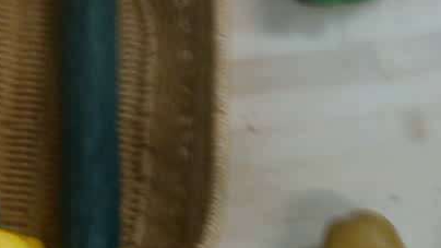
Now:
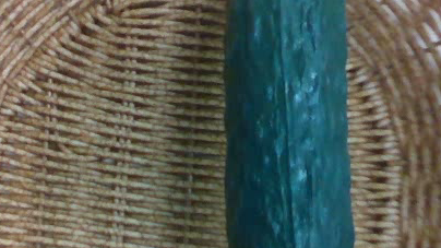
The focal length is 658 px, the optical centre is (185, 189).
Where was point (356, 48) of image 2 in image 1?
out of view
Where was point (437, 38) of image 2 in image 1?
out of view
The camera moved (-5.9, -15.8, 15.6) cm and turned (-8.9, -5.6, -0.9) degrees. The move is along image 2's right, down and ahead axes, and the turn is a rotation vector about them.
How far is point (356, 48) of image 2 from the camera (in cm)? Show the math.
Match in image 1: out of view, so can't triangulate
Depth ≈ 25.8 cm
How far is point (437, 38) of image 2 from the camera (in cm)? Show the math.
Match in image 1: out of view, so can't triangulate
Depth ≈ 23.7 cm
